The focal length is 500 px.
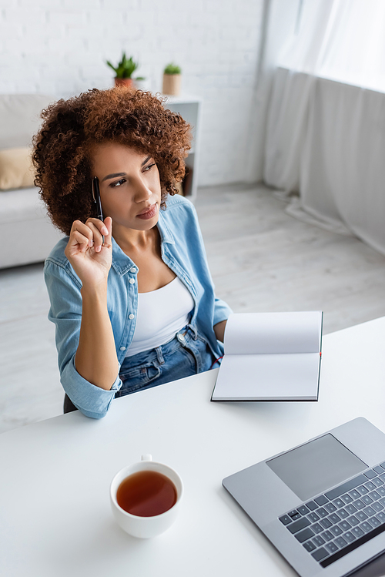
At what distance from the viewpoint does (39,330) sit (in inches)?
86.2

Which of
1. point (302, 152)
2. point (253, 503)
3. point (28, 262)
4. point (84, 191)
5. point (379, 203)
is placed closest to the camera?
point (253, 503)

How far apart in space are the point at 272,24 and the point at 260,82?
0.39 metres

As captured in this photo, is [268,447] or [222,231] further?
[222,231]

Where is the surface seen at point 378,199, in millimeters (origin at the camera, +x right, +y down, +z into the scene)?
(1141, -548, 3049)

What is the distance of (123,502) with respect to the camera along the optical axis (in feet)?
2.11

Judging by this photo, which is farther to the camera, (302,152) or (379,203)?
(302,152)

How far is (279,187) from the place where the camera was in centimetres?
392

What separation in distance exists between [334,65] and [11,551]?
11.0ft

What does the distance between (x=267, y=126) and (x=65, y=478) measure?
143 inches

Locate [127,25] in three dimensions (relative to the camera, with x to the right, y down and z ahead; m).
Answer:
(-0.41, -1.64, 3.10)

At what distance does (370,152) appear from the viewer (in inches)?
120

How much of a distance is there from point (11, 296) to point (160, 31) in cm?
201

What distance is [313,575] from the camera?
62 cm

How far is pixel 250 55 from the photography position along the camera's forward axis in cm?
362

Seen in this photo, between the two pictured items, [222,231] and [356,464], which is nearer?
[356,464]

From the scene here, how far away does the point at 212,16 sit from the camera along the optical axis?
3332mm

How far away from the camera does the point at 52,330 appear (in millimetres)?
2191

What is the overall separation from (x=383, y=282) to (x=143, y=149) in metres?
2.07

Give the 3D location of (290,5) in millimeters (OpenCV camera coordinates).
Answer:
(689, -1984, 3488)

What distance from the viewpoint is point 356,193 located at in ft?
10.6

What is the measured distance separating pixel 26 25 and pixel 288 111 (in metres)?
1.86

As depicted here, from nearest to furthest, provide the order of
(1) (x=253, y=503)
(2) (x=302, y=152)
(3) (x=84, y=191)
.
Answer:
1. (1) (x=253, y=503)
2. (3) (x=84, y=191)
3. (2) (x=302, y=152)
